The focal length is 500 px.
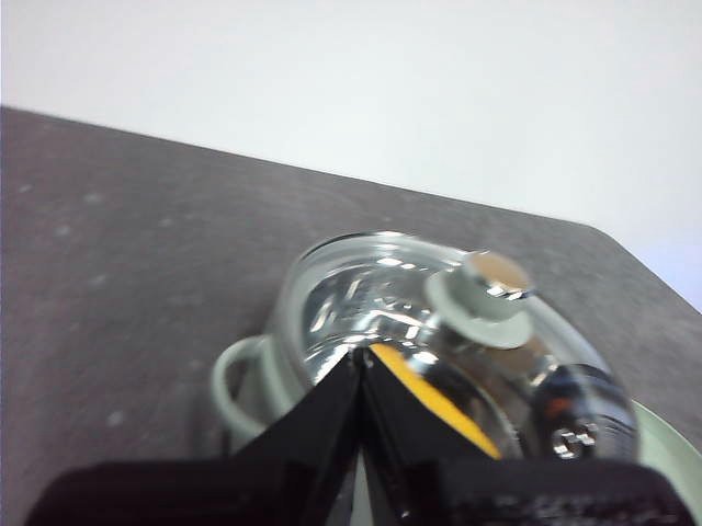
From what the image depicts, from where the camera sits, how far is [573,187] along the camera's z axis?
101.8 cm

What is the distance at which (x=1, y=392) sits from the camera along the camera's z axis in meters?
0.336

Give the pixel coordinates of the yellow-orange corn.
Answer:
(439, 400)

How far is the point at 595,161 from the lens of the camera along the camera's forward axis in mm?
989

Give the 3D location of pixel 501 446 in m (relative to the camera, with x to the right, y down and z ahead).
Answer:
(0.110, 0.141, 0.385)

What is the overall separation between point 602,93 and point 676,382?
1.706 feet

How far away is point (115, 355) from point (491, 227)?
26.07 inches

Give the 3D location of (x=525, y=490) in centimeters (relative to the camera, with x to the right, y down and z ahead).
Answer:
(1.8, 2.4, 5.3)

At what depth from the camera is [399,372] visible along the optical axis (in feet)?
0.638

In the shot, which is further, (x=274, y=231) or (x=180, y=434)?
(x=274, y=231)

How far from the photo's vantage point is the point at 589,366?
367mm

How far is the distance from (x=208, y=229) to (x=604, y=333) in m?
0.548

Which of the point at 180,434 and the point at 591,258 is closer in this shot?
the point at 180,434

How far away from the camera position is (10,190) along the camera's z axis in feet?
1.678

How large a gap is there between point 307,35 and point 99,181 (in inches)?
13.35

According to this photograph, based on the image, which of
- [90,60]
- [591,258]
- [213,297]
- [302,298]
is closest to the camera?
[302,298]

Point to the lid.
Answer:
(429,319)

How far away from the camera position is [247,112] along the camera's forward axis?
73.7 cm

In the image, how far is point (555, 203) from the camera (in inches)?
40.71
